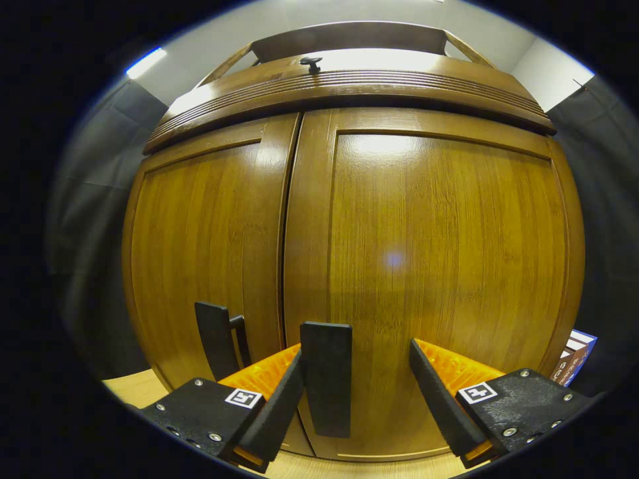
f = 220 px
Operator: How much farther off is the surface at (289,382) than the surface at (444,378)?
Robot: roughly 0.9 inches
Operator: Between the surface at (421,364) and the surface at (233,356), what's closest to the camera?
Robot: the surface at (421,364)
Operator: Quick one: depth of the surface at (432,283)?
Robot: roughly 5.2 inches
